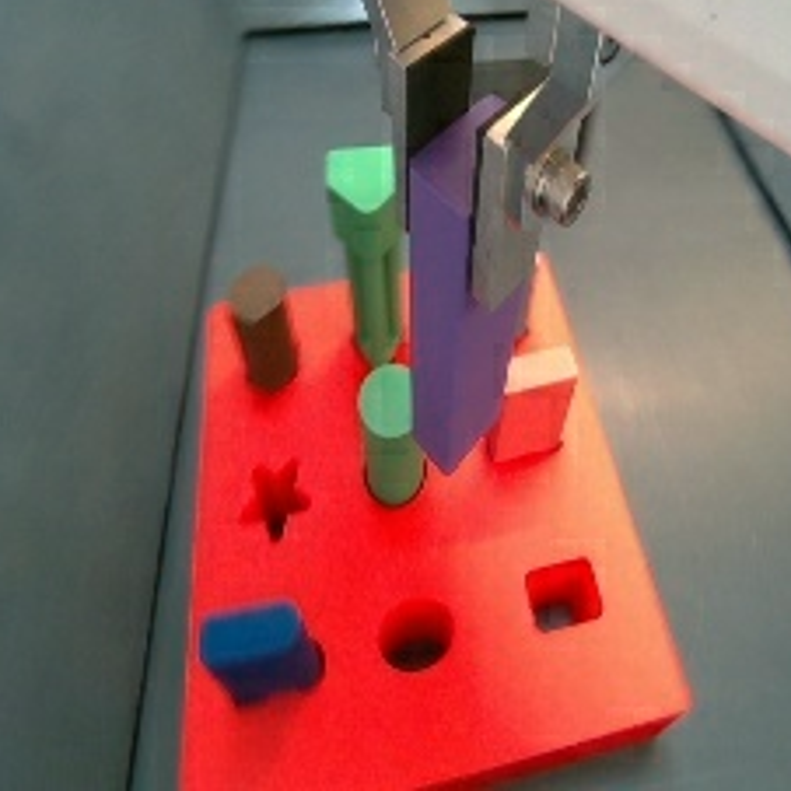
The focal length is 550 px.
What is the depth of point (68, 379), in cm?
32.1
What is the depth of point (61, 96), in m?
0.386
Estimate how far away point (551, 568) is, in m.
0.284
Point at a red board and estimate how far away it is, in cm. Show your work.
Location: (488, 554)
Endpoints: (197, 537), (635, 537)
Span in the image = 635 - 197 = 438 px
Real span: about 23.0 cm
Distance = focal length * real span / span in the image = 550 * 23.0 / 438 = 28.9 cm
